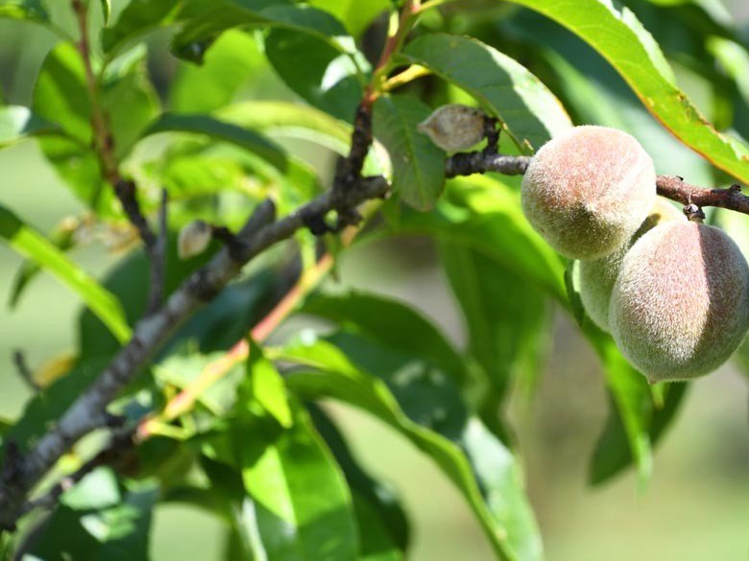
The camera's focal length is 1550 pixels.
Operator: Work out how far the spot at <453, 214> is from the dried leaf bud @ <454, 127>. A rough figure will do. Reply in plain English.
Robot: Straight-line distance, the spot at <453, 214> to the dried leaf bud @ <454, 127>: 14 centimetres.
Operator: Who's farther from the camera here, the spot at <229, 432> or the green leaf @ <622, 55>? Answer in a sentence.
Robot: In terms of distance to the camera, between the spot at <229, 432> and the green leaf @ <622, 55> the larger belongs to the spot at <229, 432>.
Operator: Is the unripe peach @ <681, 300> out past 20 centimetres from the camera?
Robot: yes
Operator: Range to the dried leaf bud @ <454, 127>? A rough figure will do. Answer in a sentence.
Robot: The scene depth at the dried leaf bud @ <454, 127> is 42 centimetres.
